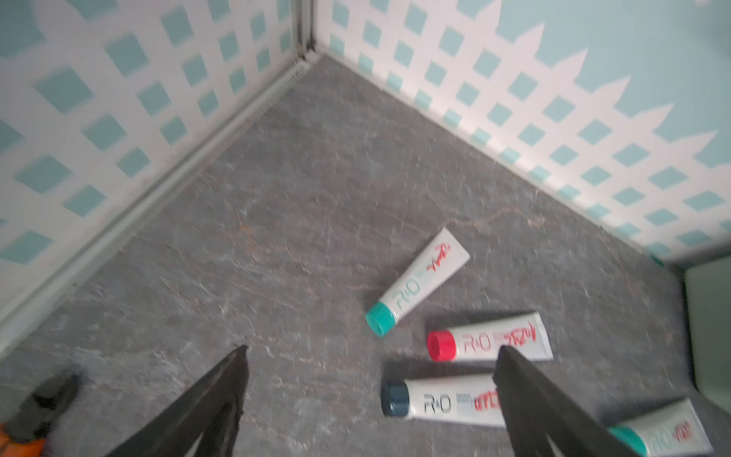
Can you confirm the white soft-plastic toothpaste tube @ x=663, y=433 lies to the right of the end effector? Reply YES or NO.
YES
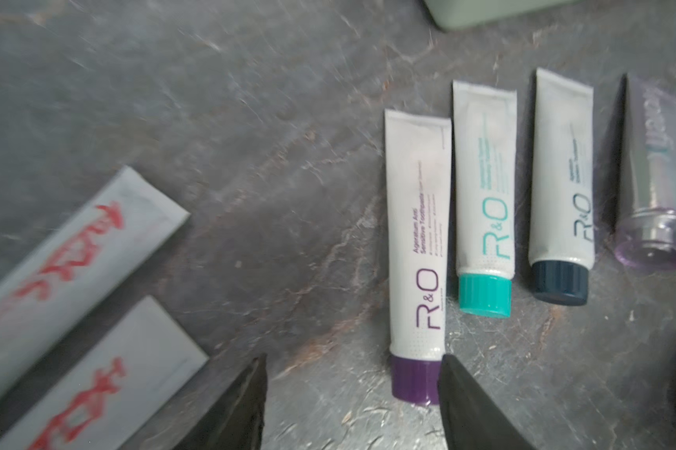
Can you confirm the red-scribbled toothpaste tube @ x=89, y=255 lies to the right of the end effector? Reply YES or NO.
NO
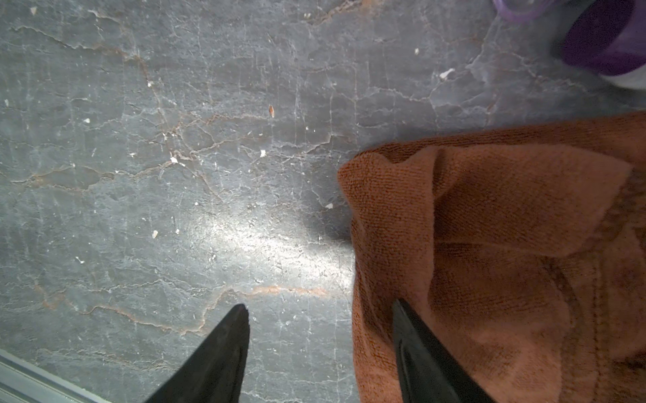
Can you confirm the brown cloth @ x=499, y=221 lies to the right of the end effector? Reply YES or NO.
YES
